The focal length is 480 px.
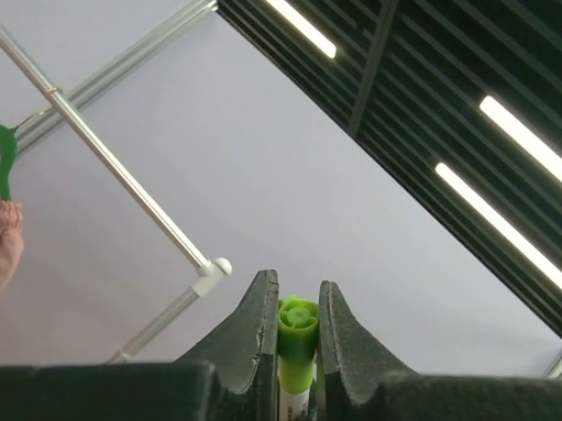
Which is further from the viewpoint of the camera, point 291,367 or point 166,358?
point 166,358

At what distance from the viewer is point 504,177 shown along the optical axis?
95.36 inches

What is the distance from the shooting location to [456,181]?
9.055ft

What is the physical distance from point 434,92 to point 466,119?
0.219 m

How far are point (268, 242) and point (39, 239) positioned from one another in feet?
1.407

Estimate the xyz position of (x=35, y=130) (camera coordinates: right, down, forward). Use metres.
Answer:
(-0.482, -0.157, 0.960)

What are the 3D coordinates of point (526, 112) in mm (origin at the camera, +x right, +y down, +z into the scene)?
(1091, -434, 2071)

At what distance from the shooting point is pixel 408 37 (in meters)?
2.372

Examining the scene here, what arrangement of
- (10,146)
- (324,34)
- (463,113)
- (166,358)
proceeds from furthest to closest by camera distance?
(324,34), (463,113), (166,358), (10,146)

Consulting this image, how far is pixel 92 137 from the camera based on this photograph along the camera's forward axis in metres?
0.637

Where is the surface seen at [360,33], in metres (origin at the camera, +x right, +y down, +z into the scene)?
(0.441, -0.976, 2.643)

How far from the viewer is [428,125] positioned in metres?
2.676

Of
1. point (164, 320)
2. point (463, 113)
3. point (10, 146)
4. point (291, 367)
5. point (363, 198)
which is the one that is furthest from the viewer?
point (463, 113)

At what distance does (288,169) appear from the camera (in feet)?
3.085

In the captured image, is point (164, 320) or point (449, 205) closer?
point (164, 320)

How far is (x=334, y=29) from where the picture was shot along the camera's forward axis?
2.813m

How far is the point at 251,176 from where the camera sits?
3.070ft

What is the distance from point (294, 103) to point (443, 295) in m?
0.480

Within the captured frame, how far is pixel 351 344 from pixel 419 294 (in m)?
0.822

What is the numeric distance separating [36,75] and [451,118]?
2236mm

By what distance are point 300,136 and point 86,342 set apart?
21.85 inches

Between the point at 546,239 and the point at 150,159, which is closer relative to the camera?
the point at 150,159

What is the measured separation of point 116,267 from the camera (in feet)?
2.909
